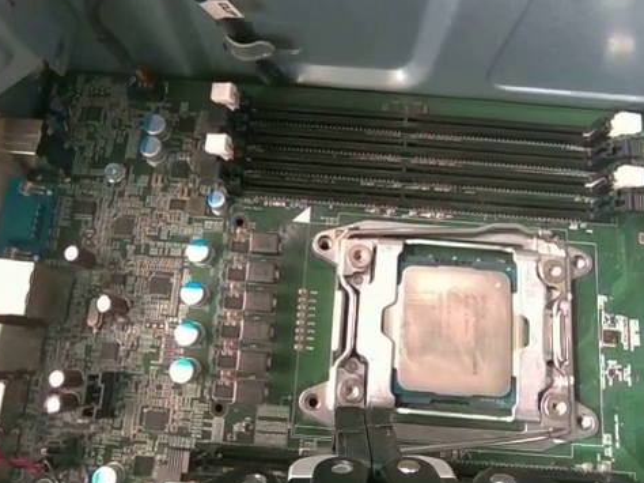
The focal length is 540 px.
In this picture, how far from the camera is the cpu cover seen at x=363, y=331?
18.7 cm
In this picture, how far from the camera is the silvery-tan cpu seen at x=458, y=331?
18.4 cm
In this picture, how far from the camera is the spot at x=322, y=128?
20.8 cm
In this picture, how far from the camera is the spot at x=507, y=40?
17.5 cm
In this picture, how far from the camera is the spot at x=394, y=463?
11.8 cm
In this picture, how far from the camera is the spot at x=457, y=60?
19.0 cm
